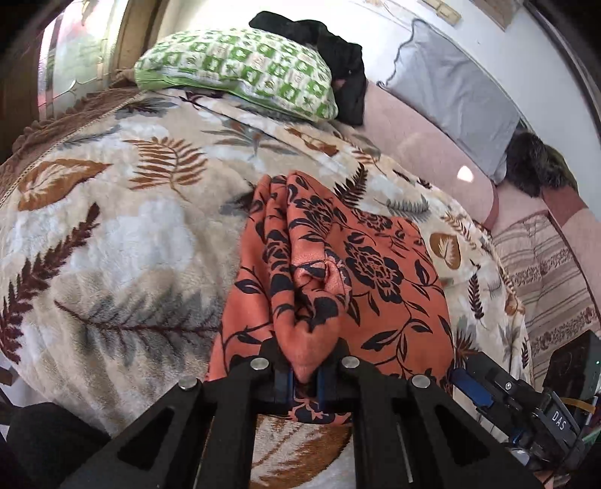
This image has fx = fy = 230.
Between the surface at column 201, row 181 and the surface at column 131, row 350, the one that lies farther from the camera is the surface at column 201, row 181.
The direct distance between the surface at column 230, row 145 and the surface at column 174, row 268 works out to 25.1 centimetres.
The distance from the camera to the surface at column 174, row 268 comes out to 18.0 centimetres.
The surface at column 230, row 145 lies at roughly 33.6 centimetres from the camera.
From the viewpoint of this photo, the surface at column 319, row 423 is 14.5 centimetres away.
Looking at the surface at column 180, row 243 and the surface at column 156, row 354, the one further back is the surface at column 180, row 243.
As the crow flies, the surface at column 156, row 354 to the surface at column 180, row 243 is 10.1 centimetres.
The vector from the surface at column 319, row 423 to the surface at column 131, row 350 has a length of 15.4 centimetres.
